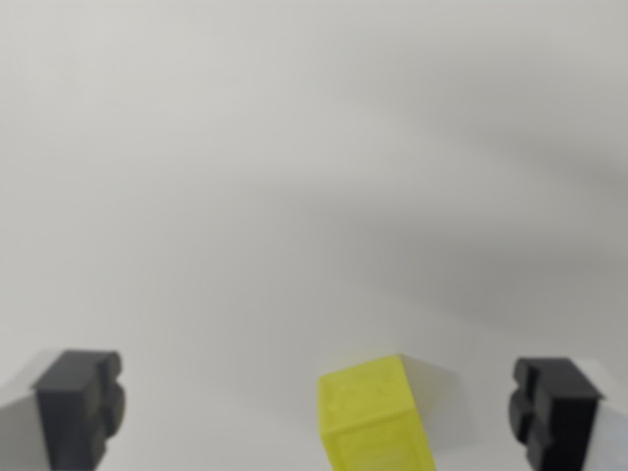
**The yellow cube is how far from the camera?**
26.3 cm

